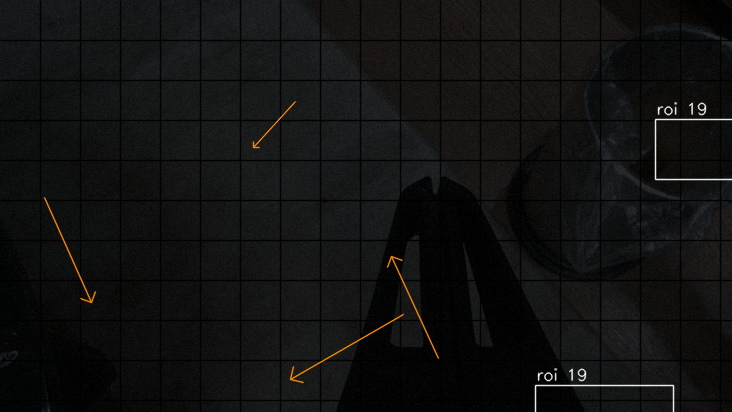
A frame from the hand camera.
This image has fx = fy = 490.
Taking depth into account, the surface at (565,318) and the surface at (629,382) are 5 in apart.
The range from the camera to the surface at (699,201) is 15 in.
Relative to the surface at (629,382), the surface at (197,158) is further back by 7 in.
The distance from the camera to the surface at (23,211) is 33 in.
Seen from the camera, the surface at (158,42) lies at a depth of 37 in.
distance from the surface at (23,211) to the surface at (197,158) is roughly 12 in
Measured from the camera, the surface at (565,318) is 28 in away.
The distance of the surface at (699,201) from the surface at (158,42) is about 36 in.
